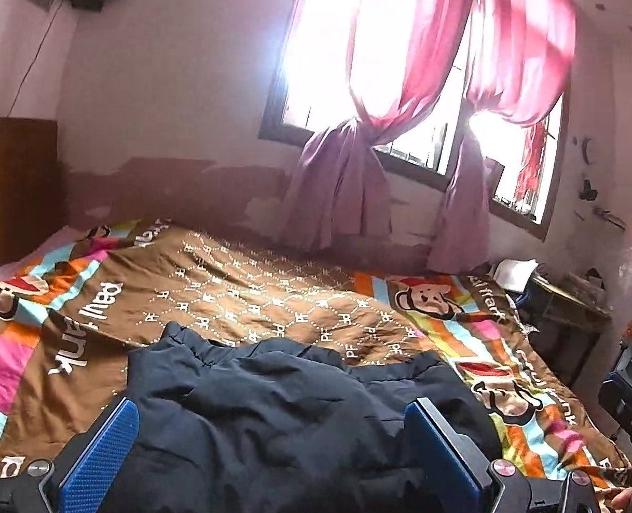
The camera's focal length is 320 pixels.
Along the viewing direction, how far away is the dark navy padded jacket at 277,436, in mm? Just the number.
276

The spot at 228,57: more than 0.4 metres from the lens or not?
yep

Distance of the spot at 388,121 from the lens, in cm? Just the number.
126.3

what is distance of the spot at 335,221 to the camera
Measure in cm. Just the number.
125.9

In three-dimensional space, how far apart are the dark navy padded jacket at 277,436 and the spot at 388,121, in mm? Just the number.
1293

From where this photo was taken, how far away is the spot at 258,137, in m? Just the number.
1.207

